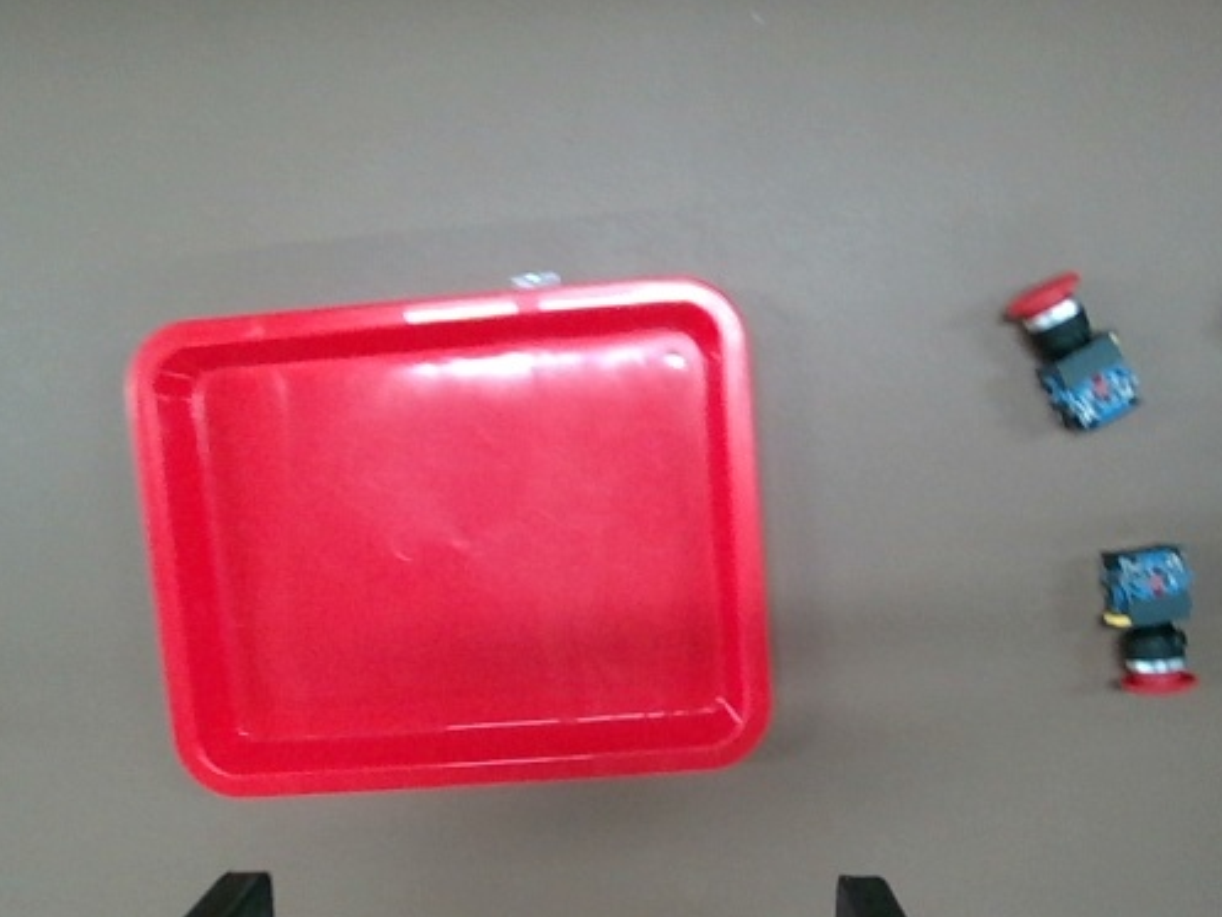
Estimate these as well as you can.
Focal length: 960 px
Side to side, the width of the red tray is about 329 mm.
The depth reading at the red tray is 535 mm.
